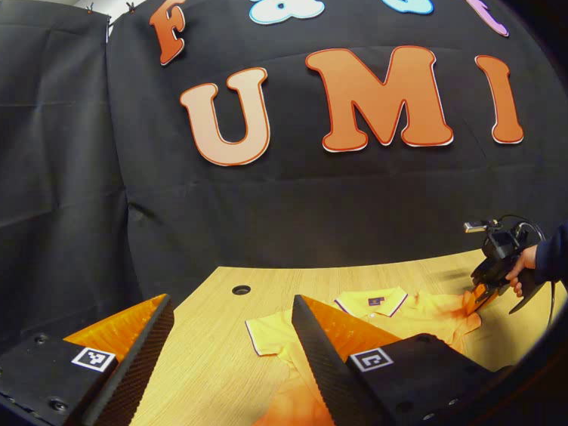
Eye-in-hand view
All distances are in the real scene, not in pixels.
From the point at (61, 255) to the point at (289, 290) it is 0.733m.
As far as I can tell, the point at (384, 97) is 0.532m from the camera.
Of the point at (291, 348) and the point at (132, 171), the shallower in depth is the point at (291, 348).
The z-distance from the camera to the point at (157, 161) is 0.728m.
